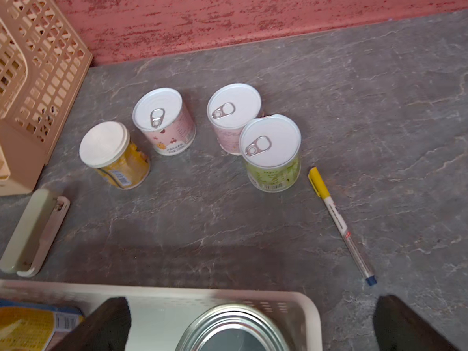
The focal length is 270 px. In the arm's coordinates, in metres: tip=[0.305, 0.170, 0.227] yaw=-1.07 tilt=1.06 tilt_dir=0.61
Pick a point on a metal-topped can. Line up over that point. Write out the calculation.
Metal-topped can: at (271, 137)
Where the gripper would land: (278, 330)
Error right in the image ≈ -0.003 m
Error up in the image ≈ 0.192 m
Image right, in the arm's axes = (cos(yaw), sin(yaw)) = (cos(-1.07), sin(-1.07)) = (0.480, -0.877)
Image up, in the arm's axes = (-sin(yaw), cos(yaw)) = (0.877, 0.480)
Move = error right · image right + error up · image up = -0.003 · (0.480, -0.877) + 0.192 · (0.877, 0.480) = (0.167, 0.095) m
Goal = tip + move = (0.305, 0.170) + (0.167, 0.095) = (0.472, 0.265) m
Distance to move = √(0.167² + 0.095²) = 0.192 m
Lined up to begin with (within 0.02 m)? 0.192 ≥ 0.02, so no
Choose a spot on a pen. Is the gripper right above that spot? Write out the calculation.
Pen: at (313, 175)
Where the gripper would land: (278, 330)
Error right in the image ≈ 0.045 m
Error up in the image ≈ 0.168 m
Image right, in the arm's axes = (cos(yaw), sin(yaw)) = (cos(-1.07), sin(-1.07)) = (0.480, -0.877)
Image up, in the arm's axes = (-sin(yaw), cos(yaw)) = (0.877, 0.480)
Move = error right · image right + error up · image up = 0.045 · (0.480, -0.877) + 0.168 · (0.877, 0.480) = (0.169, 0.041) m
Goal = tip + move = (0.305, 0.170) + (0.169, 0.041) = (0.474, 0.211) m
Distance to move = √(0.169² + 0.041²) = 0.174 m
Lined up (within 0.02 m)? 0.174 ≥ 0.02, so no
